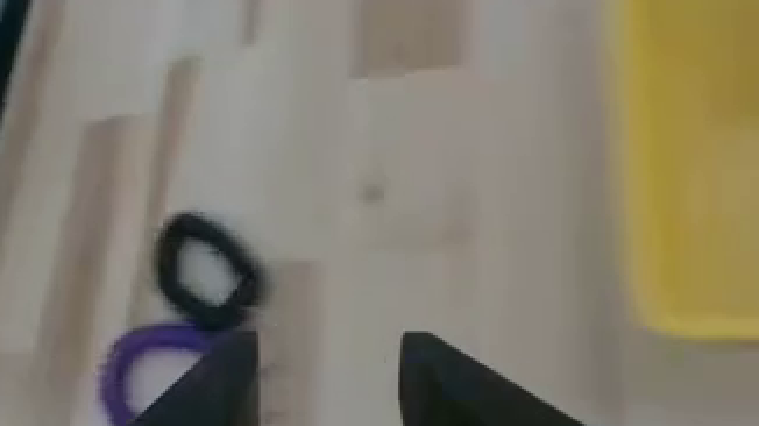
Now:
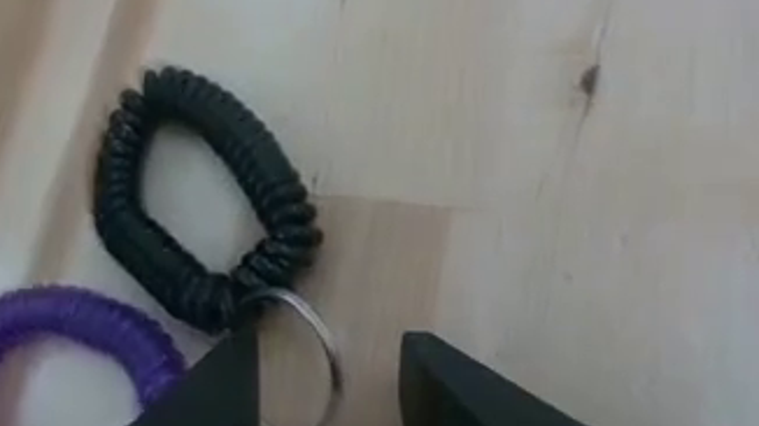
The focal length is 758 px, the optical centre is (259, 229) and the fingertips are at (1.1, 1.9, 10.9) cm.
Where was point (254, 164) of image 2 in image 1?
[230, 251]
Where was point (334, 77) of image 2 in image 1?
[261, 205]
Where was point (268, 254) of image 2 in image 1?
[241, 292]
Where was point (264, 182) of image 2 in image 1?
[236, 259]
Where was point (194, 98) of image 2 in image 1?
[195, 226]
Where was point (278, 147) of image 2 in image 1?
[239, 242]
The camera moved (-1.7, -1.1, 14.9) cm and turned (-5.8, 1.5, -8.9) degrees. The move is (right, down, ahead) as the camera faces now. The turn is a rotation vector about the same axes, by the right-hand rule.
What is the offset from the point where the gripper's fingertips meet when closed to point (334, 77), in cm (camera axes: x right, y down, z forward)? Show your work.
Match in image 1: (261, 205)
Lens distortion: small
With the camera's turn undone = (261, 205) rotated by (5.8, -1.5, 8.9) degrees = (251, 127)
Shift in x = 251 − 334 = -83 px
Pixels from centre = 251 − 259 = -8 px
Depth = (focal length × move right − pixels from centre × move ahead) ÷ shift = (758 × (-1.7) − (-8) × 14.9) ÷ (-83) = (-1288.6 − (-119.2)) ÷ (-83) = -1169.4 ÷ (-83) = 14.1 cm
Right of the camera = (x − centre x) × depth ÷ focal length = (334 − 259) × 14.1 ÷ 758 = 1.4 cm
Down from the camera = (y − centre y) × depth ÷ focal length = (77 − 229) × 14.1 ÷ 758 = -2.8 cm
From the fingertips = (right, down, depth) − fingertips = (1.4, -2.8, 14.1) − (1.1, 1.9, 10.9) = (0.3, -4.7, 3.2) cm
Is that point where the fingertips would close? no
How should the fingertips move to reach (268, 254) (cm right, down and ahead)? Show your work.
Match in image 1: (241, 292)
Lens distortion: small
With the camera's turn undone = (241, 292) rotated by (5.8, -1.5, 8.9) degrees = (218, 210)
Shift in x = 218 − 268 = -50 px
Pixels from centre = 218 − 259 = -41 px
Depth = (focal length × move right − pixels from centre × move ahead) ÷ shift = (758 × (-1.7) − (-41) × 14.9) ÷ (-50) = (-1288.6 − (-610.9)) ÷ (-50) = -677.7 ÷ (-50) = 13.6 cm
Right of the camera = (x − centre x) × depth ÷ focal length = (268 − 259) × 13.6 ÷ 758 = 0.2 cm
Down from the camera = (y − centre y) × depth ÷ focal length = (254 − 229) × 13.6 ÷ 758 = 0.4 cm
From the fingertips = (right, down, depth) − fingertips = (0.2, 0.4, 13.6) − (1.1, 1.9, 10.9) = (-0.9, -1.5, 2.7) cm
Is that point where the fingertips would close? no
